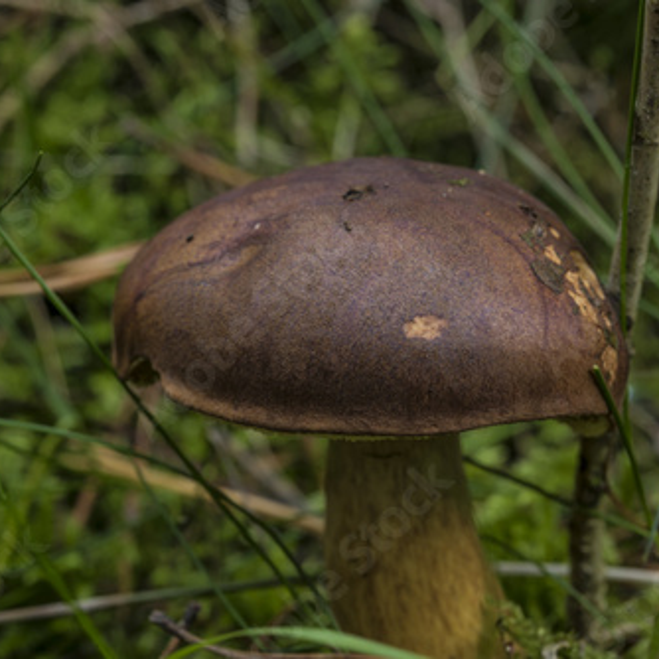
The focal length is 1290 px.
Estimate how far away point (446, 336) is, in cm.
20.8
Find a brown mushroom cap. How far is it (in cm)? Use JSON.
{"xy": [371, 304], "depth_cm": 21.0}
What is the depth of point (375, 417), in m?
0.207
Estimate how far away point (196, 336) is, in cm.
21.7
